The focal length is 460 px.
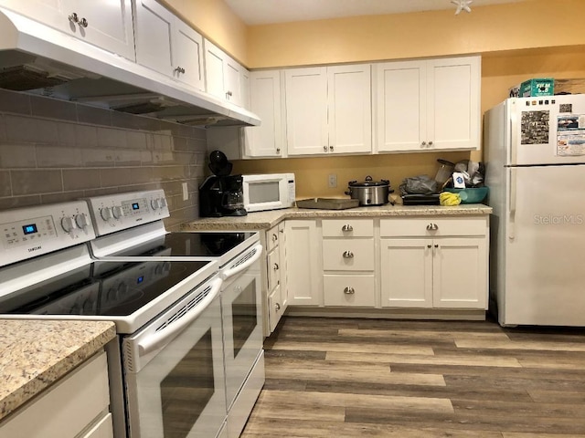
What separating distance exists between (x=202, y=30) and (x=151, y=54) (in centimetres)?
74

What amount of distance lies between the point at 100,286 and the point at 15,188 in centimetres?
51

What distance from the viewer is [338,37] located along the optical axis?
12.0 ft

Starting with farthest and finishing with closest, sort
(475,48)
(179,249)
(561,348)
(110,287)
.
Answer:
1. (475,48)
2. (561,348)
3. (179,249)
4. (110,287)

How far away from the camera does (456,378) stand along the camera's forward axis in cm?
260

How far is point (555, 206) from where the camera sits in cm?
304

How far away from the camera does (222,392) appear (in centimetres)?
183

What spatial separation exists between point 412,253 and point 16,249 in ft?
8.68

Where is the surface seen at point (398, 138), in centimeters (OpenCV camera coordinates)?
(83, -64, 363)

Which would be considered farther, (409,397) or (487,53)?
(487,53)

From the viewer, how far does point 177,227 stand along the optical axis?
116 inches

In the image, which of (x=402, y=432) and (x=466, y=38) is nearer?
(x=402, y=432)

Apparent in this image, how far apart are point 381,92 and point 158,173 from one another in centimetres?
187

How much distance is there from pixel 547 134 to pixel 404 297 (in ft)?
4.91

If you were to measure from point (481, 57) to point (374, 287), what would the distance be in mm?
1957

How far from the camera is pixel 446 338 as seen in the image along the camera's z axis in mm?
3174

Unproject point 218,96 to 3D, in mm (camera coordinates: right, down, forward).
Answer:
(-503, -831, 3111)

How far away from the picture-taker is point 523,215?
3.10 meters

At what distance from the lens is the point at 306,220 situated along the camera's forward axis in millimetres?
3520

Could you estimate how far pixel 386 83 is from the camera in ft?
11.8

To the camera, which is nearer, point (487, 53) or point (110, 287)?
point (110, 287)

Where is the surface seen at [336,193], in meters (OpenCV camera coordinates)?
(0.39, -0.22, 4.07)

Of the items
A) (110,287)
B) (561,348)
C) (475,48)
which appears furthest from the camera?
(475,48)
